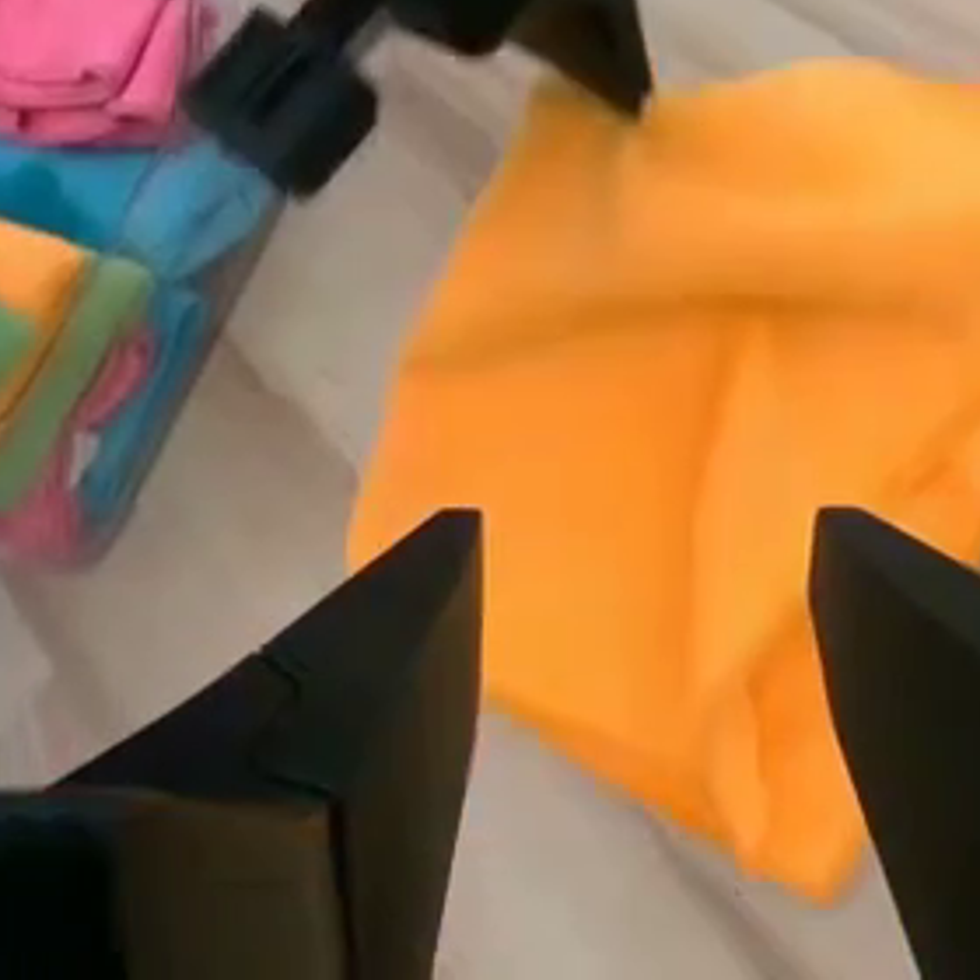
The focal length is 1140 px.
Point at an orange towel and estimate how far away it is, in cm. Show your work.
Pixel: (771, 285)
Opposite edges: (561, 748), (885, 69)
Apparent size = sqrt((885 - 561)^2 + (748 - 69)^2) = 752 px
Physical size: about 24.6 cm
Depth = focal length * physical size / apparent size = 1140 * 24.6 / 752 = 37.3 cm
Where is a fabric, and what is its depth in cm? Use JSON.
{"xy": [159, 208], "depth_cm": 45.7}
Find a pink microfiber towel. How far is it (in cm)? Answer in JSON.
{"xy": [57, 47], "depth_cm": 43.9}
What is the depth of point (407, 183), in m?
0.49
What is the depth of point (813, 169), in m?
0.36
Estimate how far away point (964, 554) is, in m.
0.35
